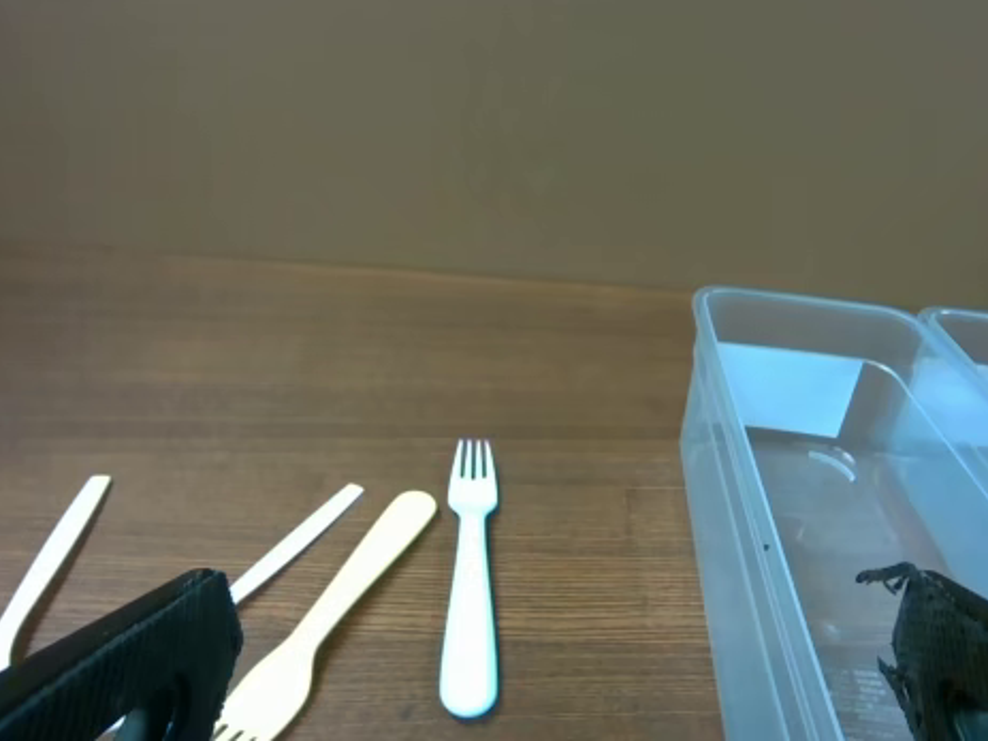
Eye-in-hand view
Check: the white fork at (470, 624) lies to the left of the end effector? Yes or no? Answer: Yes
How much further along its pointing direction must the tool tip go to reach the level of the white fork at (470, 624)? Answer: 14.2 cm
